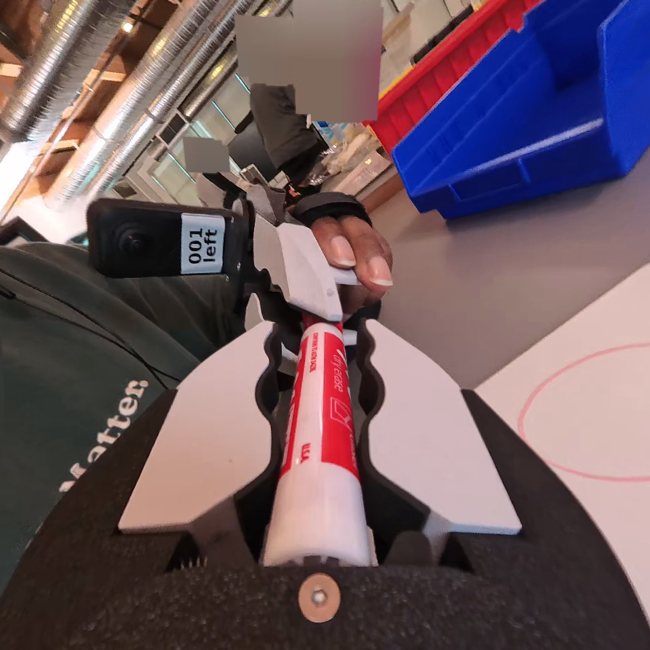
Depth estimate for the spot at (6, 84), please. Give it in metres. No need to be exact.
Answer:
Roughly 3.33 metres
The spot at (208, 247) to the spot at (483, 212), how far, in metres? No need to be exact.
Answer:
Roughly 0.30 metres
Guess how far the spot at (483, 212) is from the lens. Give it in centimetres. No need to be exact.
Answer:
Roughly 39 centimetres
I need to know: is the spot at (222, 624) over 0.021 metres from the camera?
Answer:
Yes
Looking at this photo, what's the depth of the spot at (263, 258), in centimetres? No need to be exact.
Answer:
Roughly 18 centimetres
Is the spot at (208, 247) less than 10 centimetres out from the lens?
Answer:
No
